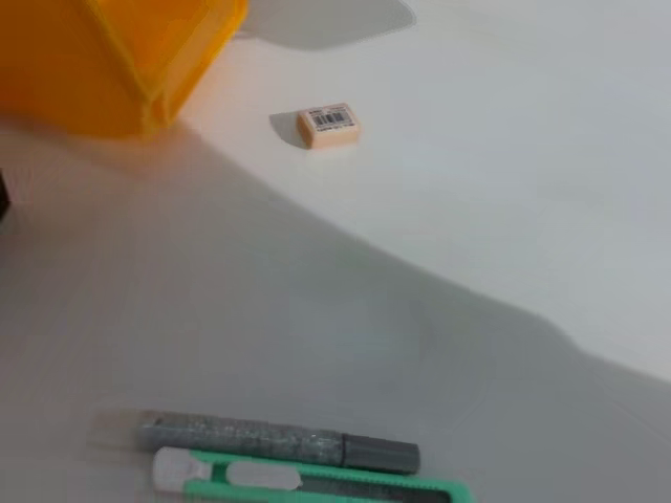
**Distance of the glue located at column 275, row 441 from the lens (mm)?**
about 252 mm

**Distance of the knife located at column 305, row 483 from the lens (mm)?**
about 250 mm

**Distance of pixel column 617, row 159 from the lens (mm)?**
about 416 mm

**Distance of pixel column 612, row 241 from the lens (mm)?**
about 373 mm

